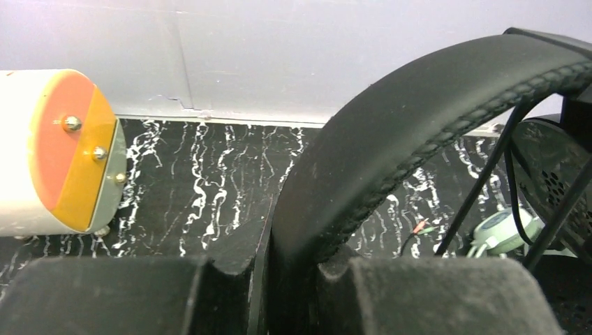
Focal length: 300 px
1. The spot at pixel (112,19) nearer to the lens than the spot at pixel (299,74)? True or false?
true
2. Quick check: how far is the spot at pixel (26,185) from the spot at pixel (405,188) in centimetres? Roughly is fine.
63 cm
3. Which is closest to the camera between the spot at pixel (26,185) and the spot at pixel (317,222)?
the spot at pixel (317,222)
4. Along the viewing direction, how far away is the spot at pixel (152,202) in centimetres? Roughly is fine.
57 cm
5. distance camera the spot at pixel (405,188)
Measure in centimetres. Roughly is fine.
64 cm
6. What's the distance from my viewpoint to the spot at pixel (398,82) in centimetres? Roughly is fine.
8 cm
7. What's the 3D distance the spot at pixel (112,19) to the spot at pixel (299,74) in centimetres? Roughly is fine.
34 cm
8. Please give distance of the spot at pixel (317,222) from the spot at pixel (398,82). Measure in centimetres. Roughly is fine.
5 cm
